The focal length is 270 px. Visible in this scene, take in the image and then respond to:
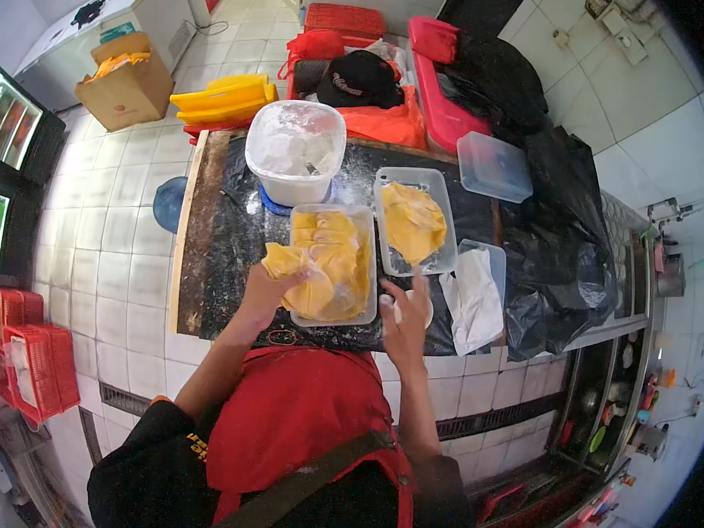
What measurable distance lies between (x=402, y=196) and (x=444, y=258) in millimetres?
172

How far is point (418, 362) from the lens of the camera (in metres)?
0.414

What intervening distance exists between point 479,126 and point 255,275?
774 millimetres

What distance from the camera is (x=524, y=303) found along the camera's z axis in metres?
0.637

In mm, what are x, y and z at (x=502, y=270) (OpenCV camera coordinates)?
(410, 18, 662)

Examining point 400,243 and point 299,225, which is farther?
point 400,243

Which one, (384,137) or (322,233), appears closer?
(322,233)

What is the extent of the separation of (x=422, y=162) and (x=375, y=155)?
13.1 cm

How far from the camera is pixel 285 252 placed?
0.417 metres

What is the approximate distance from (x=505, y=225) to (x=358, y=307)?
472mm

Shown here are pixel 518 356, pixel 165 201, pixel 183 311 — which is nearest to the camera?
pixel 183 311

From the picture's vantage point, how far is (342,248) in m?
0.538

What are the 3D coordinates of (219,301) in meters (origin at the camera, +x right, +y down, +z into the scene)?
(-0.283, 0.081, 0.534)

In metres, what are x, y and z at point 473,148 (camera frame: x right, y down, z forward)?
(0.330, -0.303, 0.633)

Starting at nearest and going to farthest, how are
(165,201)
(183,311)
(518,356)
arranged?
(183,311) < (518,356) < (165,201)

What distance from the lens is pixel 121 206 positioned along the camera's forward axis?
126.5 centimetres

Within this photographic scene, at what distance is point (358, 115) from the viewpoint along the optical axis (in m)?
0.768

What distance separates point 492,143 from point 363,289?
0.531m

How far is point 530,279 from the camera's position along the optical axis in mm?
642

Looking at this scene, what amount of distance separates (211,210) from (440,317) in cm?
58.6

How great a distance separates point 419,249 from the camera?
61.9 cm

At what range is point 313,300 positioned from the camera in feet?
1.439
